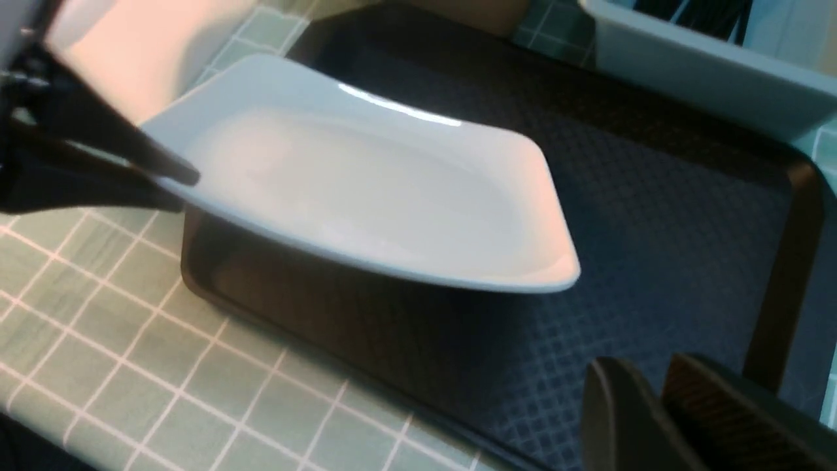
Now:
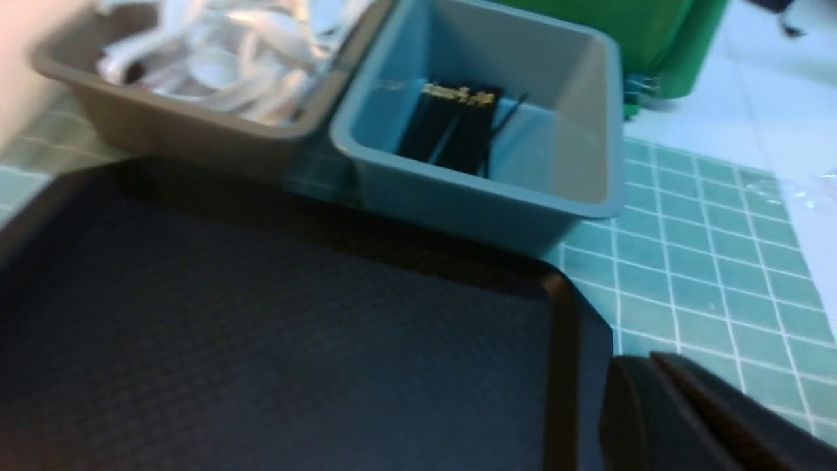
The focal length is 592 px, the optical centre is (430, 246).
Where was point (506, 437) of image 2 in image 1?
[715, 327]
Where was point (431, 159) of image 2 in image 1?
[674, 17]
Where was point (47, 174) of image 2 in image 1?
[303, 17]
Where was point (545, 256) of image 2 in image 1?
[796, 142]
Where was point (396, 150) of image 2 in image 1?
[635, 5]
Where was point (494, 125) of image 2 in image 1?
out of view
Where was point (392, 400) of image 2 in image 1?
[603, 273]
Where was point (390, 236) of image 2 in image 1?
[619, 103]
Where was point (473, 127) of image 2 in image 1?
out of view
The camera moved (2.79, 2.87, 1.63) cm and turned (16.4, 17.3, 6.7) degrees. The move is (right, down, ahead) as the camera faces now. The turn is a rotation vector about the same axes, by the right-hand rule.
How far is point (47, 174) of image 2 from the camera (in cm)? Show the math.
Same point in image 1: (303, 17)
Lens distortion: small
Corrected for the turn = (303, 17) rotated by (-16.4, -17.3, -6.7) degrees = (93, 209)
Shift in x = 93 - 47 = 46 px
Pixels from centre = 93 - 430 = -337 px
Depth = (focal length * move right - pixels from centre * move ahead) / shift = (592 * 2.79 - (-337) * 1.63) / 46 = (1651.68 - (-549.31)) / 46 = 2200.99 / 46 = 47.8 cm
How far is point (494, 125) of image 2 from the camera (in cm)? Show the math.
Same point in image 1: out of view, so can't triangulate
Depth ≈ 63.5 cm
